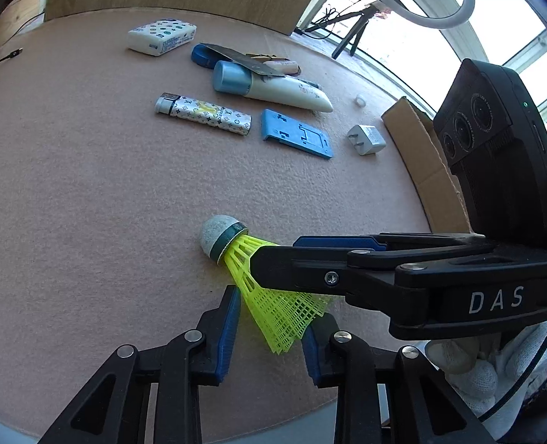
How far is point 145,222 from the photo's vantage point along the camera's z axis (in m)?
0.12

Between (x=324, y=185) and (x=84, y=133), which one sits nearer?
(x=84, y=133)

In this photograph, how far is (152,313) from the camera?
105 mm

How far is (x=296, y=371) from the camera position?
5.00 inches

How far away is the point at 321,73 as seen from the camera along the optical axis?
328 mm

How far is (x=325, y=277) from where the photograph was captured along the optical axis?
0.257 feet

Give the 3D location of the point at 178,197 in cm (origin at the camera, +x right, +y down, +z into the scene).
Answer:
(-6.1, -1.6, 13.8)

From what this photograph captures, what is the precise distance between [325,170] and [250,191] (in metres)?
0.09

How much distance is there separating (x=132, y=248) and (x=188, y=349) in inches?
2.99

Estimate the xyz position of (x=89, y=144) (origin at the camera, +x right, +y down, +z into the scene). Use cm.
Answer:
(-13.2, -5.8, 12.0)

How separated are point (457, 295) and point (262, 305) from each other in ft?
0.28

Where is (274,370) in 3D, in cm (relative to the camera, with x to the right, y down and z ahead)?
(0.1, 9.2, 12.1)

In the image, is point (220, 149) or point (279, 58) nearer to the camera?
point (220, 149)

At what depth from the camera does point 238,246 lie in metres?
0.12

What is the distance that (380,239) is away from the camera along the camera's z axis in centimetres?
13.2

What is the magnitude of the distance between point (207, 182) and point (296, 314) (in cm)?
10.5

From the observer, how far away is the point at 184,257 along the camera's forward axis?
126mm

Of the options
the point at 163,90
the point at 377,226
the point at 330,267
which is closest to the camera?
the point at 330,267

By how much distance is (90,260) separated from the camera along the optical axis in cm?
9.8

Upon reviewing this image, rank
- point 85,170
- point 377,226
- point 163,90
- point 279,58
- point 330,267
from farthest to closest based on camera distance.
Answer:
point 279,58 > point 377,226 > point 163,90 > point 85,170 > point 330,267

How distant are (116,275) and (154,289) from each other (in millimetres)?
24

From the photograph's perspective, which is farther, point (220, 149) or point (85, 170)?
point (220, 149)

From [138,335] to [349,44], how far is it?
80.9cm
